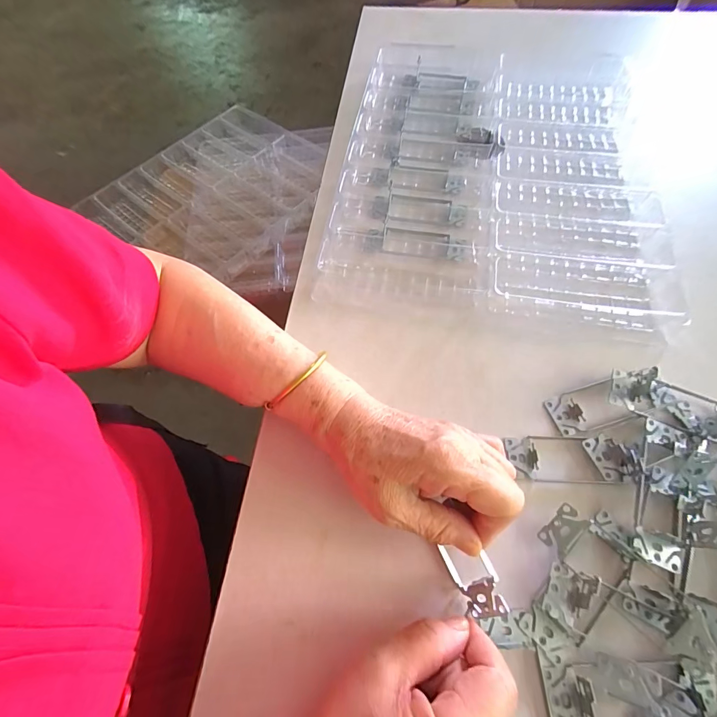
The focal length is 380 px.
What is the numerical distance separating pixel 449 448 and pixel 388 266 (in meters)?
0.229

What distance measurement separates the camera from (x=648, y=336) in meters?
0.351

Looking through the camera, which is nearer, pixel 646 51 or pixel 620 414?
pixel 620 414

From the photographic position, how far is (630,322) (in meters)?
0.358

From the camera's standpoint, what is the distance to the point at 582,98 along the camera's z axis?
50.3 cm

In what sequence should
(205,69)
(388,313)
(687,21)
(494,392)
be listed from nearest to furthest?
(494,392) < (388,313) < (687,21) < (205,69)

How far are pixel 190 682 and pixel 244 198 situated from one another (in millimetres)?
733

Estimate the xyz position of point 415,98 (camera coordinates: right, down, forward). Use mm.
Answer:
(76, -346, 507)

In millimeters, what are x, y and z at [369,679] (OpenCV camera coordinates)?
(6, 172, 204)

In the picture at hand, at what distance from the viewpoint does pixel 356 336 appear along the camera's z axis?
37.1 cm

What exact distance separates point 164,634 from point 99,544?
162mm

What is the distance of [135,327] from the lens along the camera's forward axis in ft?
0.959

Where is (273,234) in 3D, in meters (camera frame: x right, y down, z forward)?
(-0.156, -0.228, 0.701)

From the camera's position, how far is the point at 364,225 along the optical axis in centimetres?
43.3

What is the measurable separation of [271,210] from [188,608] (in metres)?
0.637

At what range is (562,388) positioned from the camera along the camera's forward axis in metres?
0.334

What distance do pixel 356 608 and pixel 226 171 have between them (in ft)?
2.512

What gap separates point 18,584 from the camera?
0.165 meters

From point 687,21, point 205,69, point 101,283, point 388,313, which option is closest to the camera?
point 101,283

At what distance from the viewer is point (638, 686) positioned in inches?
9.14

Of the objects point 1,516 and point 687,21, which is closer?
point 1,516

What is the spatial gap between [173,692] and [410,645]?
0.692ft
